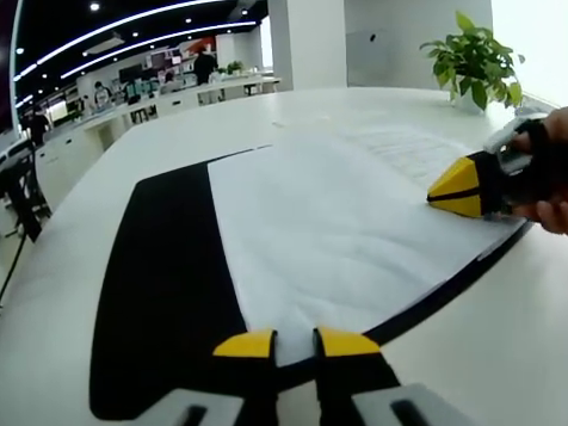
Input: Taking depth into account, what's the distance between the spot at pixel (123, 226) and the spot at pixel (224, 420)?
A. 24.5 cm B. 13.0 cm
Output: A
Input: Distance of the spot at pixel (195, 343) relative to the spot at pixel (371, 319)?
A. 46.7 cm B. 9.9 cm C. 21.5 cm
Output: B
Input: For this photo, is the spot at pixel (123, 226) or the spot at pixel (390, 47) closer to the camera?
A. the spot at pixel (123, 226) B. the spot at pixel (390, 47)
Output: A
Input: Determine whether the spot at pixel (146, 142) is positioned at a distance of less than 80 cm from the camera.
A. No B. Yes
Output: B
